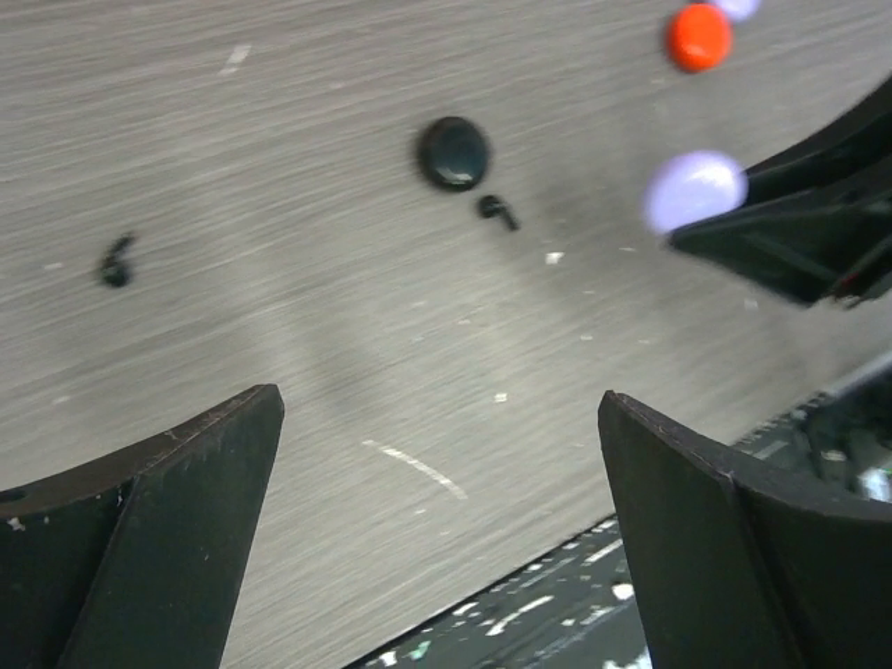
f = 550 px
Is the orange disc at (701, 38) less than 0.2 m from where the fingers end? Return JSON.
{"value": false}
